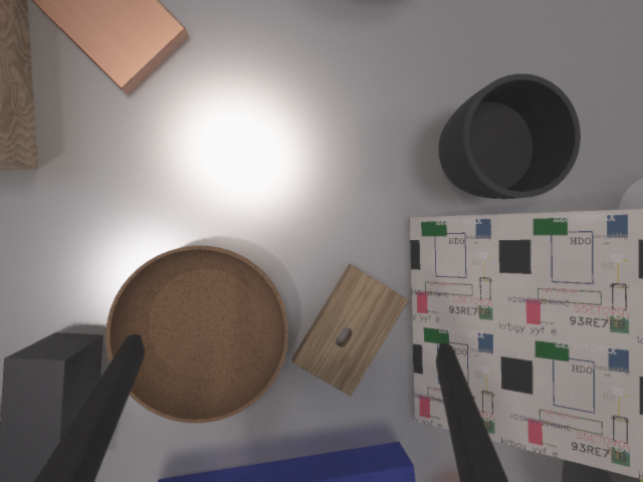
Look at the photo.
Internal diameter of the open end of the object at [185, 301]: 8 cm
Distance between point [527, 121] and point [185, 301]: 21 cm
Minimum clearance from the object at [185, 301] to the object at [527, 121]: 11 cm
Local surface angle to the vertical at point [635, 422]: 45°
